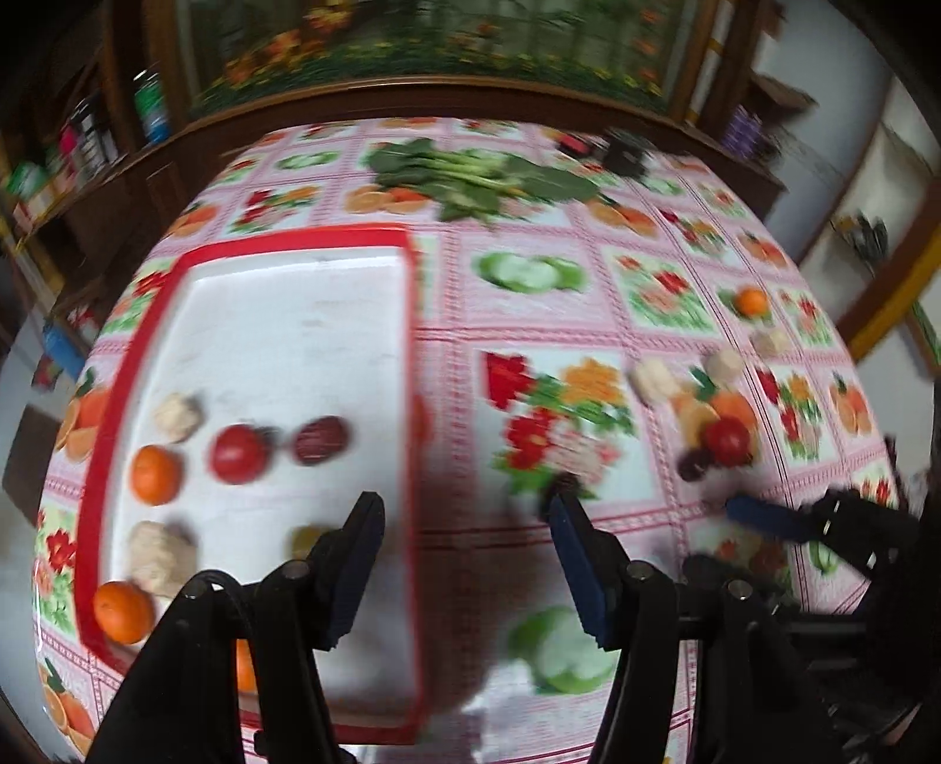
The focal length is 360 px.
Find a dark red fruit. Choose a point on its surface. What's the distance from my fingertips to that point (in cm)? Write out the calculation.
Where the fingertips would meet: at (465, 498), depth ≈ 13.1 cm
Dark red fruit: at (320, 440), depth ≈ 16.1 cm
Forward = object depth - fingertip depth = 16.1 - 13.1 = 3.0 cm
Right of the fingertips ≈ -6.9 cm
Down from the fingertips ≈ -1.8 cm
Distance = sqrt(forward^2 + right^2 + down^2) = sqrt(3.0^2 + (-6.9)^2 + (-1.8)^2) = 7.7 cm
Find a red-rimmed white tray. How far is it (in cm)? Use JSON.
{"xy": [259, 247], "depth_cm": 22.5}
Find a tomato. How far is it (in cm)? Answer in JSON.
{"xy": [238, 453], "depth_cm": 14.5}
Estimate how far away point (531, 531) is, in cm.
16.7
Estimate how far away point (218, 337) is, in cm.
20.6
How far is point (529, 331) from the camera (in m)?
0.23
